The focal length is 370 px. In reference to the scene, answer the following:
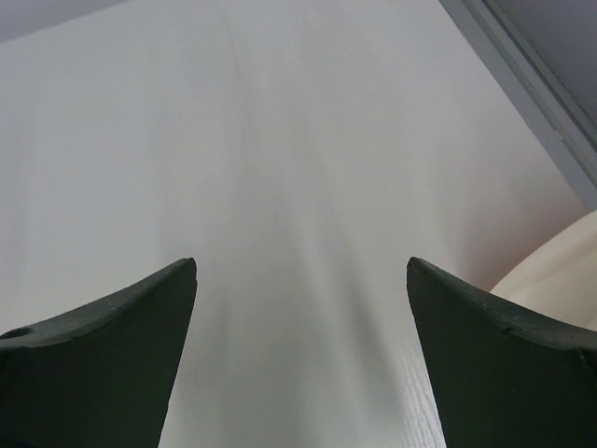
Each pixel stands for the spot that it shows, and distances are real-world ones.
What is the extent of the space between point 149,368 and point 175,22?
1.411 ft

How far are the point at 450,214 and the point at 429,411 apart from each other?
13.8 cm

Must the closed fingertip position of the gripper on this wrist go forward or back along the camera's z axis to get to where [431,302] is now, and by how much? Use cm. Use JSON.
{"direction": "back", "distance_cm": 2.8}

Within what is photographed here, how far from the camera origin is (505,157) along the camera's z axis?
28.7cm

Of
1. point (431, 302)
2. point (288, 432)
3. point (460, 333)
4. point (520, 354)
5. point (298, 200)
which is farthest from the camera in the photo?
point (298, 200)

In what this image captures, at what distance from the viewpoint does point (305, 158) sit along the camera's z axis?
0.314 metres

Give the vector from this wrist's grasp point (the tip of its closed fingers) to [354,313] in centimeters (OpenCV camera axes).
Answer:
(3.8, 4.4, 10.7)

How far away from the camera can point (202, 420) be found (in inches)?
9.57

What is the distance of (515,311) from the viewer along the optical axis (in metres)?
0.089

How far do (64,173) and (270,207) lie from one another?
21.3 centimetres

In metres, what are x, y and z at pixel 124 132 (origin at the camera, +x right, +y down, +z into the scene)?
(-0.177, -0.094, 0.359)

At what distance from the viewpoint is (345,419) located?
9.09 inches

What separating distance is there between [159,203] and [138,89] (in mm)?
147

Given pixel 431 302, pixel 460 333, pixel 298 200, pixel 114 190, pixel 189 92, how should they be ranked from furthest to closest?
pixel 189 92 → pixel 114 190 → pixel 298 200 → pixel 431 302 → pixel 460 333

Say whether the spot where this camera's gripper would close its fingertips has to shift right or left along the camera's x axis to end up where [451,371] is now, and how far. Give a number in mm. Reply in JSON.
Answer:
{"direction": "right", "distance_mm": 45}

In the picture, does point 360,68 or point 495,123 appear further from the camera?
point 360,68

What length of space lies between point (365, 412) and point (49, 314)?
25.6 centimetres

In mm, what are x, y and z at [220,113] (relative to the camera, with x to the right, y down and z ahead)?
(-79, -109, 349)

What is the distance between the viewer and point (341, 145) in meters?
0.314

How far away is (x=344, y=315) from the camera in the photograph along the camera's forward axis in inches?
10.10

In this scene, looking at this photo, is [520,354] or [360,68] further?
[360,68]

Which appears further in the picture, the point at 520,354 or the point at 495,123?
the point at 495,123

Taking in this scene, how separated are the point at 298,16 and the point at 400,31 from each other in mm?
110

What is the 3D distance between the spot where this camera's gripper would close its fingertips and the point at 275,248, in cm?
13.6

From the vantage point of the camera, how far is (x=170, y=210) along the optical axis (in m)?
0.313

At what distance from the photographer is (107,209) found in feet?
1.062

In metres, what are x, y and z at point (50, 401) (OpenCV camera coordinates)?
(-0.045, 0.032, 0.065)
